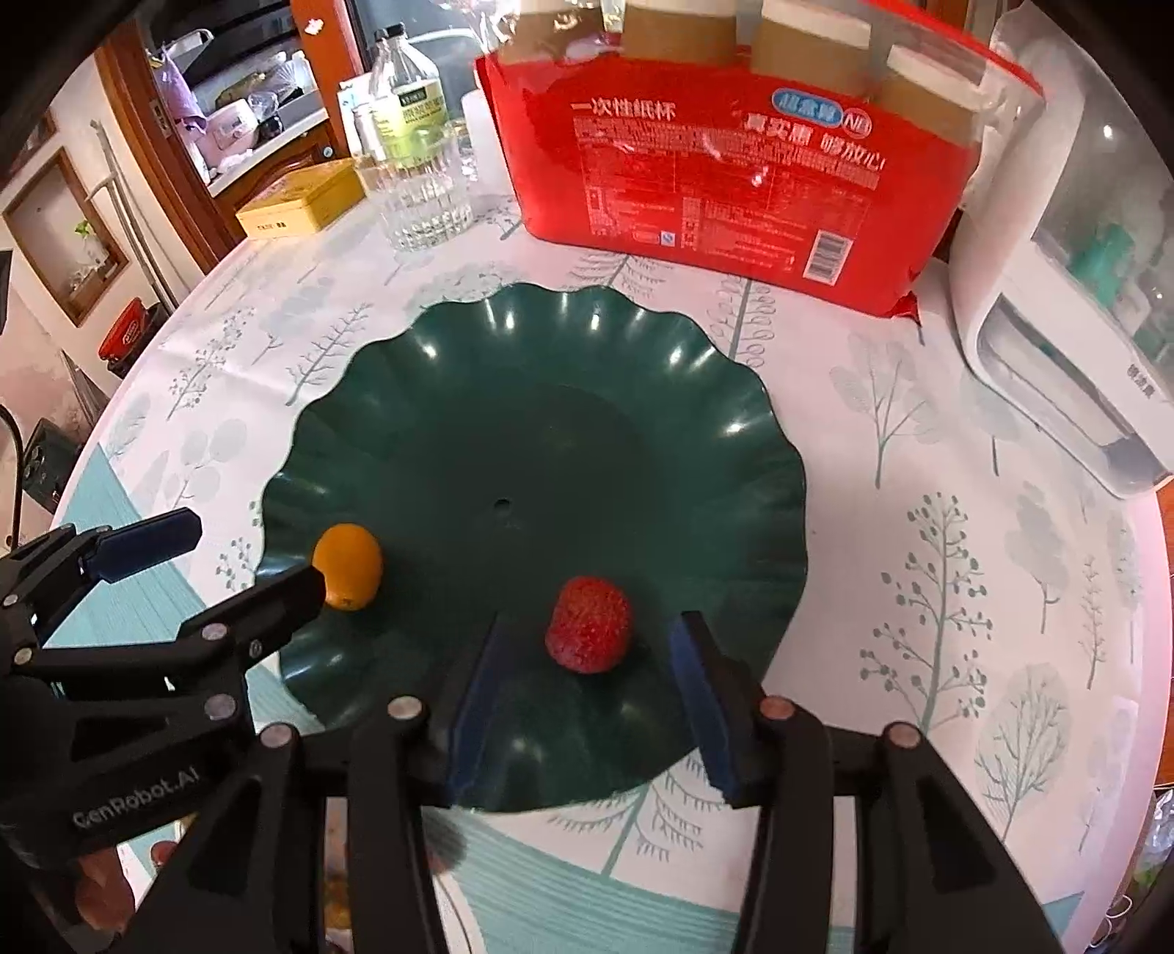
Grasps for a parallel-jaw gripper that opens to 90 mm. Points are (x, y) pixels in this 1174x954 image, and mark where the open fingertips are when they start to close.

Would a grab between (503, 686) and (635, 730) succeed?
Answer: No

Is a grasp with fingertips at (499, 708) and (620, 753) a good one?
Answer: No

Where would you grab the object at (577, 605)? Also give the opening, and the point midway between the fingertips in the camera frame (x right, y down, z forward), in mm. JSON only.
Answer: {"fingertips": [[524, 661], [656, 601]], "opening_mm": 53, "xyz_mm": [1, 46, 159]}

